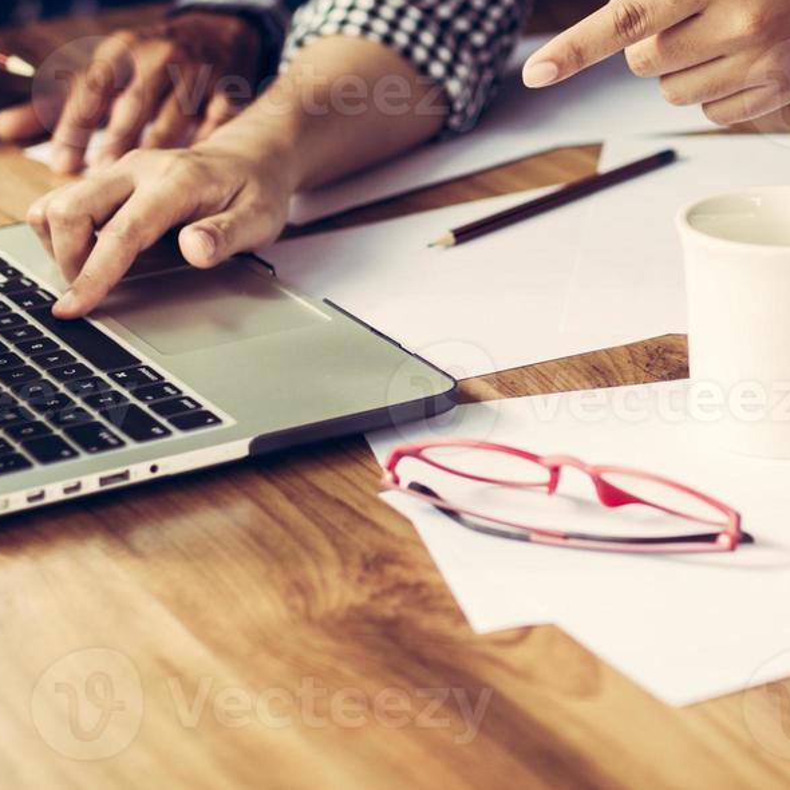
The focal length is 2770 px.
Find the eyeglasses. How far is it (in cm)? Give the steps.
Pixel: (546, 476)
Edges: (388, 463), (750, 534)
Size in pixels = √((750 − 388)² + (534 − 463)²) = 369 px
True size ≈ 13.4 cm
Depth = focal length × true size ÷ size in pixels = 2770 × 13.4 ÷ 369 = 100.6 cm
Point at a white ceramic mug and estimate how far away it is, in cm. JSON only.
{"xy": [769, 304], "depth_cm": 102.1}
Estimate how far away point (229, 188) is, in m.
1.248
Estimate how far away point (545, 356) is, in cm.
112.8
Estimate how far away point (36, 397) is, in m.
1.072
